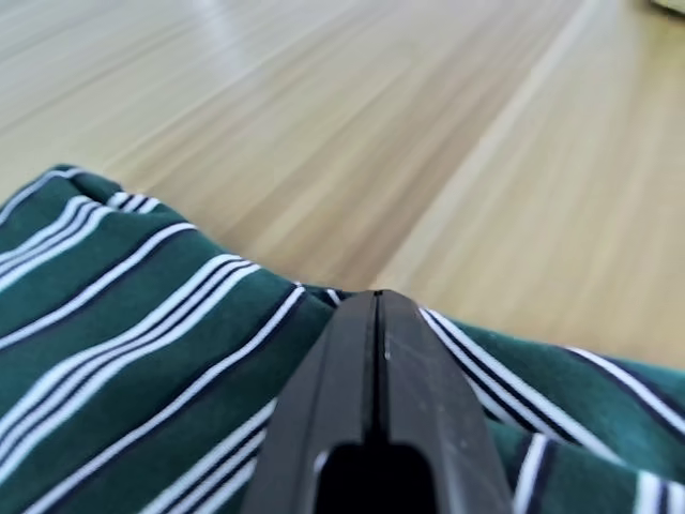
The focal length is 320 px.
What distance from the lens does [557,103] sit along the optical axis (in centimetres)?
17.0

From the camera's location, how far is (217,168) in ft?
0.535

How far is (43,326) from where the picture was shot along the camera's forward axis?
4.49 inches

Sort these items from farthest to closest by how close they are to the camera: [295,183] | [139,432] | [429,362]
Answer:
[295,183]
[139,432]
[429,362]

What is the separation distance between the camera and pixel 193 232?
0.417 ft

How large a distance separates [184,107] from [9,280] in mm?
130

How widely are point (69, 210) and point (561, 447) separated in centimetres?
19.5

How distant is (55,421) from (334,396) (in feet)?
0.315

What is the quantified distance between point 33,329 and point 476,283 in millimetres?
159

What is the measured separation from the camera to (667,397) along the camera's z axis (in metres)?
0.083

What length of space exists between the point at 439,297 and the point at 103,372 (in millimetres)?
114

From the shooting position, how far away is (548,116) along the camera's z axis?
0.540 feet

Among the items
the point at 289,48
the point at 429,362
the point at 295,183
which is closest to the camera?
the point at 429,362

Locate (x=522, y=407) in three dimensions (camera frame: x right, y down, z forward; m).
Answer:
(0.045, 0.035, 0.086)

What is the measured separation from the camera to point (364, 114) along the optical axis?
0.178 metres

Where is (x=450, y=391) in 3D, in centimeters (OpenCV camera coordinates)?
(1.9, 2.2, 6.2)

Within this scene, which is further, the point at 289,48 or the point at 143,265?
the point at 289,48

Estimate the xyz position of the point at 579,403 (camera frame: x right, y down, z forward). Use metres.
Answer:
(0.058, 0.033, 0.083)

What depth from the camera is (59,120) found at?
19.7 cm

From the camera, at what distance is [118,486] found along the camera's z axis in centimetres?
9.1

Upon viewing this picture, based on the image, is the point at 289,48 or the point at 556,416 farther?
the point at 289,48

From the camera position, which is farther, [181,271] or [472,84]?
[472,84]

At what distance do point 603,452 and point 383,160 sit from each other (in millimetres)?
134
